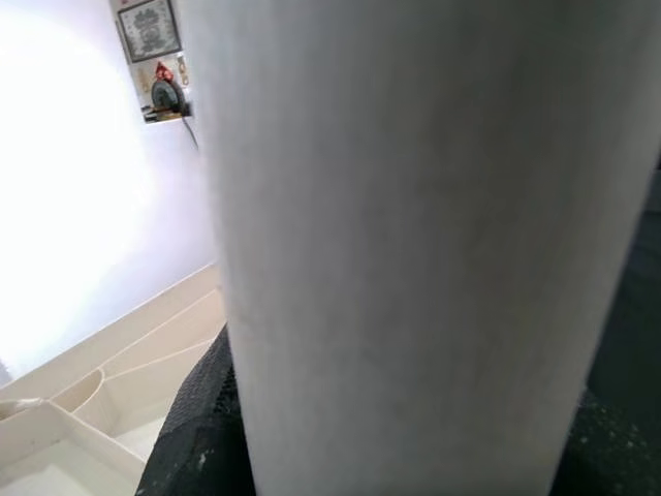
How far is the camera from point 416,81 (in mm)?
42

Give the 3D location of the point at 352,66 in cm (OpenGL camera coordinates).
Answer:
(0.2, 1.8, -4.3)

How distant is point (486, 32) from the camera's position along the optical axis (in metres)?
0.040

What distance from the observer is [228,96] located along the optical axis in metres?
0.050

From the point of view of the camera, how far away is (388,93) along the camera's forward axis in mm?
43

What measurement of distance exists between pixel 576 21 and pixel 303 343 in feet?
0.157

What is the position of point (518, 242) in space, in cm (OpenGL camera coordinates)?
(2.2, 0.0, -4.8)

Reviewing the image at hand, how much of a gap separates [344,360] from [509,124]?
0.115 ft

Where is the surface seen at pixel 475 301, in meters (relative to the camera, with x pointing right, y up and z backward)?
(0.018, -0.007, -0.051)

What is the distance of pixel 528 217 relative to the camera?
4.7 centimetres

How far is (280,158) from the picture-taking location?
49 millimetres

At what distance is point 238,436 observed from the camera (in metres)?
0.062

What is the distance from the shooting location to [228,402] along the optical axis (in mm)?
63

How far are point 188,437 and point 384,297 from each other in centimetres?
3.4

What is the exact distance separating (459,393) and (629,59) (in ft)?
0.142

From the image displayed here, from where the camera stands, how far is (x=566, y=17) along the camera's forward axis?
0.040m

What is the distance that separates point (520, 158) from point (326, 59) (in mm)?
23
